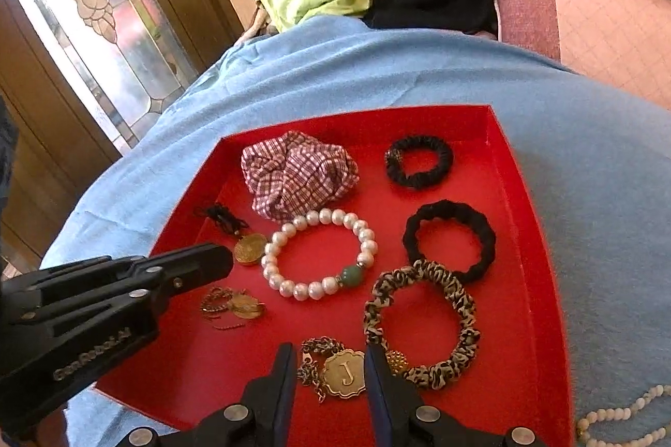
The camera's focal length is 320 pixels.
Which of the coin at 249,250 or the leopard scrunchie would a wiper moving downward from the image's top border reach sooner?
the coin
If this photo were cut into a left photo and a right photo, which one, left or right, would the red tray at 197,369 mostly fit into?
left
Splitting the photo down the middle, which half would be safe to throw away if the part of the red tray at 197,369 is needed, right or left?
right
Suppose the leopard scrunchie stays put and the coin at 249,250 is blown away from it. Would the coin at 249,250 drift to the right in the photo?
no
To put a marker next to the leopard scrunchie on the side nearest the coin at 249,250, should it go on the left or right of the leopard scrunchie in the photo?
left
